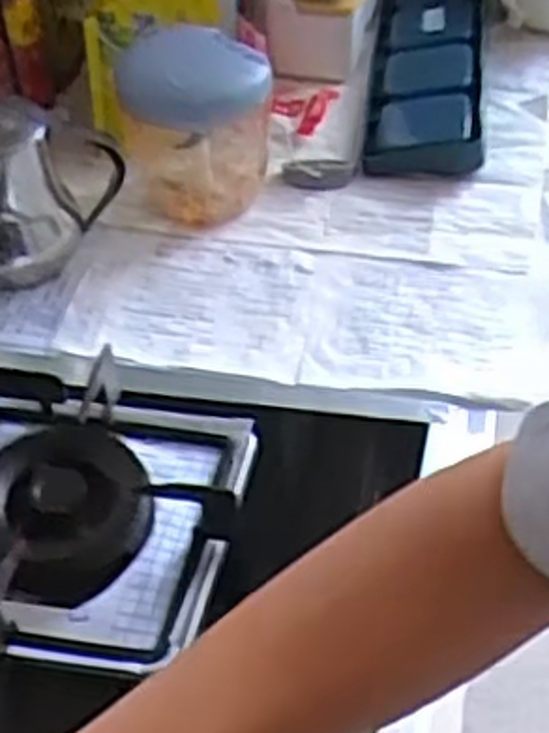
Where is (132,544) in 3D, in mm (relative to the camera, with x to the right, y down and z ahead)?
(-88, 110, 722)

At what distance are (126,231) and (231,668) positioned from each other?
26.90 inches

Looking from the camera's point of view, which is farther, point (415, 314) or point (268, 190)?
point (268, 190)

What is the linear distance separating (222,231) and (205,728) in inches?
26.85

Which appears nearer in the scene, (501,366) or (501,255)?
(501,366)

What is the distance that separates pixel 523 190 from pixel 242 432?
0.397m

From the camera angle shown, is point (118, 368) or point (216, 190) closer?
point (118, 368)

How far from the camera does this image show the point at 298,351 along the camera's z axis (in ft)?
2.907

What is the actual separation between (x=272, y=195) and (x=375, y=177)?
99 mm

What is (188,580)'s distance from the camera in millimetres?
727

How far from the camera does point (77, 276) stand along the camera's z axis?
946 millimetres

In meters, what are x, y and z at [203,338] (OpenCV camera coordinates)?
(-0.055, -0.021, 0.905)

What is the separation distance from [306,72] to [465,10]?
8.18 inches

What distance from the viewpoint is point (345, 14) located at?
1150mm

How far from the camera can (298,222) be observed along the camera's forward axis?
39.56 inches

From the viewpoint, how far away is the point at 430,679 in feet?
1.285

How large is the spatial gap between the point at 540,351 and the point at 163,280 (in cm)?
30.7

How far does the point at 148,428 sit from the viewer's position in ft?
2.640

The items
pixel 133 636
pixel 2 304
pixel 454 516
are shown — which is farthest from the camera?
pixel 2 304

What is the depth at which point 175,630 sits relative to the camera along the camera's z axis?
0.691 meters

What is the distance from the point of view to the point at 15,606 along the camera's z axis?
70.8 centimetres

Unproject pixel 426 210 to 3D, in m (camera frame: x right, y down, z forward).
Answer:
(0.132, -0.135, 1.011)

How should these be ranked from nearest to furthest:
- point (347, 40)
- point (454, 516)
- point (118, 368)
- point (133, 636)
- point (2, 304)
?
1. point (454, 516)
2. point (133, 636)
3. point (118, 368)
4. point (2, 304)
5. point (347, 40)
